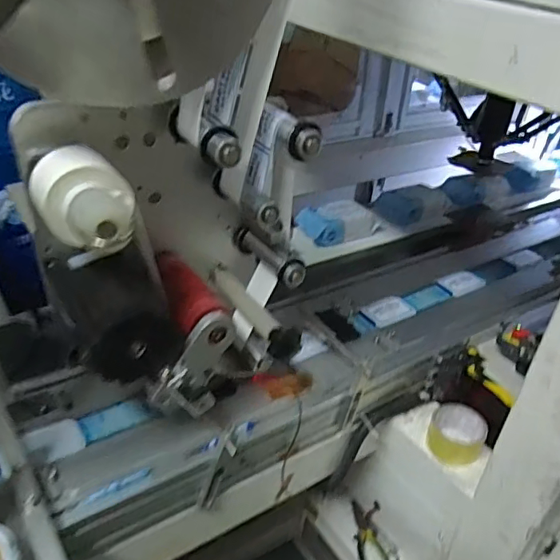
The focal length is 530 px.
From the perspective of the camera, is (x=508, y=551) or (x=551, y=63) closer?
(x=551, y=63)

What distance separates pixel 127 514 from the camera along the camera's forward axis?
2.104 feet

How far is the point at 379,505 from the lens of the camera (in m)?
0.952

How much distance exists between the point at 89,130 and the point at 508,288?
0.796 metres

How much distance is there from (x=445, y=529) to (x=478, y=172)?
3.180 ft

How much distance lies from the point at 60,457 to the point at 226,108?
459 mm

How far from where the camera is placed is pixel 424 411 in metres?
0.867

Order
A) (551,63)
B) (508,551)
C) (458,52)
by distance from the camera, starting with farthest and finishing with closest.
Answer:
(508,551) → (458,52) → (551,63)

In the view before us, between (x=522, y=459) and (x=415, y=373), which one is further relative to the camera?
(x=415, y=373)

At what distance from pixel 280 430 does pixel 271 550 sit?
73.7cm

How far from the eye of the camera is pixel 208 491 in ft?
2.276

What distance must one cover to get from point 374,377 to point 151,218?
1.282 ft

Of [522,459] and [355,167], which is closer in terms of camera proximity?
[522,459]

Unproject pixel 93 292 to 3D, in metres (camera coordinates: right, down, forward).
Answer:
(-0.194, 0.016, 0.580)

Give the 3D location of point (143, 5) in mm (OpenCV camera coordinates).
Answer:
(-110, -222, 479)

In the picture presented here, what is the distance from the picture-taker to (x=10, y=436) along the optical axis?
0.613 m

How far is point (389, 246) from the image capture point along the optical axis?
1.219 m

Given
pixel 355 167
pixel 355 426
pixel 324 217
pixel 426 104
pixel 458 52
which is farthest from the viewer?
pixel 426 104

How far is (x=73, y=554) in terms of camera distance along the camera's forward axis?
614 mm

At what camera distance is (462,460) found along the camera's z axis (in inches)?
30.55

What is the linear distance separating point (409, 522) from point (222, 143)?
725 millimetres

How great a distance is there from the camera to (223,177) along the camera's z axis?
654 millimetres

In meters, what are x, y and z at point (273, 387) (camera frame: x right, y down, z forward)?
(-0.009, 0.161, 0.777)
